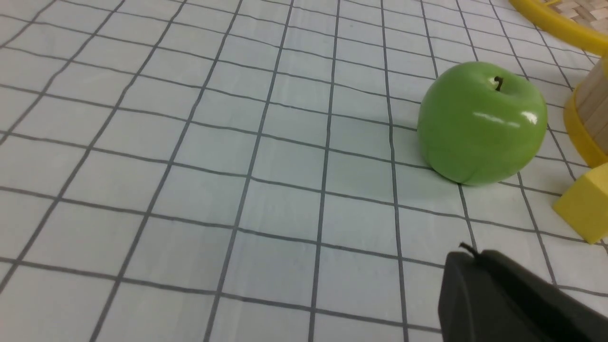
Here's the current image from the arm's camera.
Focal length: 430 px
Prompt: Need depth of the spot at x=179, y=187 from the camera. (Unit: millimetres)
Response: about 252 mm

Prompt: distance from camera to the spot at x=24, y=195 (millimetres)?
Response: about 231 mm

Prompt: Estimate the real-world distance between the spot at x=563, y=99 and the spot at x=24, y=195. (Unit: millimetres)
Response: about 443 mm

Prompt: How much distance separates the camera from the spot at x=563, y=99 (millimetres)?
Response: about 411 mm

Prompt: So is the spot at x=466, y=185 further from the camera than 500 mm, would you say?
Response: nope

Prompt: Distance from the spot at x=179, y=187 to the spot at x=123, y=89 (millimetres)?
Response: about 97 mm

Prompt: Along the viewing direction, how far away is the spot at x=156, y=249 (millimetres)?
Response: about 224 mm

